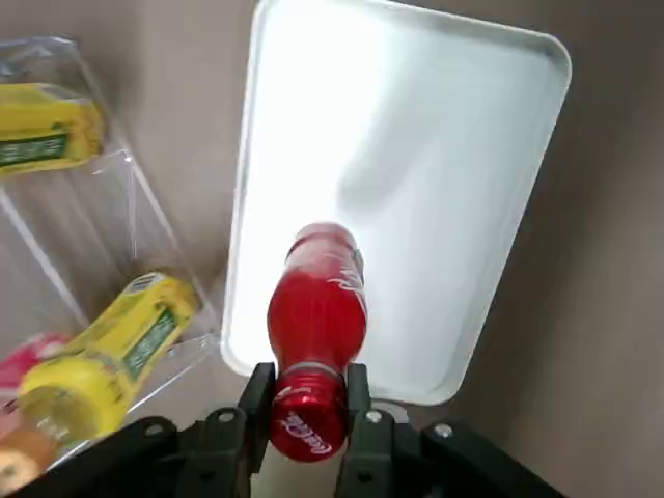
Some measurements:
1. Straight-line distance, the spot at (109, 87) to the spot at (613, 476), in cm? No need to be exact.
approximately 71 centimeters
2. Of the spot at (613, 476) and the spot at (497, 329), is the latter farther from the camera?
no
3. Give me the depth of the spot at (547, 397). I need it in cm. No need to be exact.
approximately 46 centimeters
